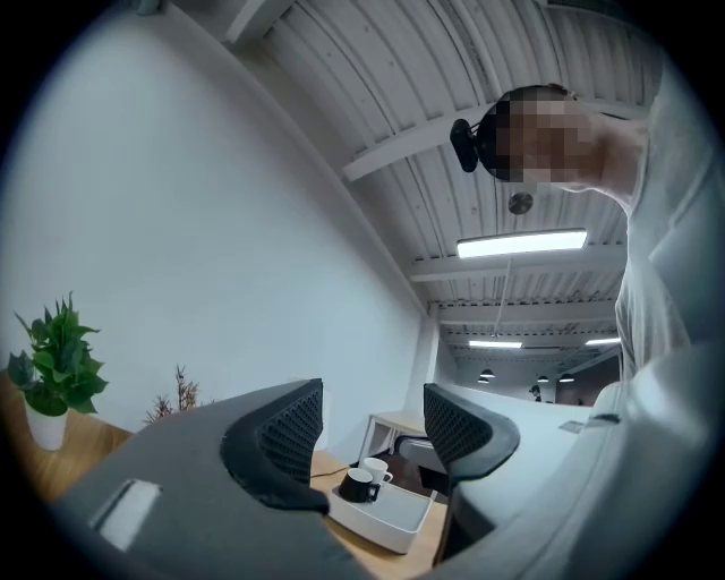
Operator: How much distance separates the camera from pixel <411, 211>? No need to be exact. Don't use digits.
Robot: six feet
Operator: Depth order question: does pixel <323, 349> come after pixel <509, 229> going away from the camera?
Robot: no
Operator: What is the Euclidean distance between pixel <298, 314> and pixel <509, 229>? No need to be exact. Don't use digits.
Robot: seven feet
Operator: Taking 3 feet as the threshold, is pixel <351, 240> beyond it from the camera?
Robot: yes
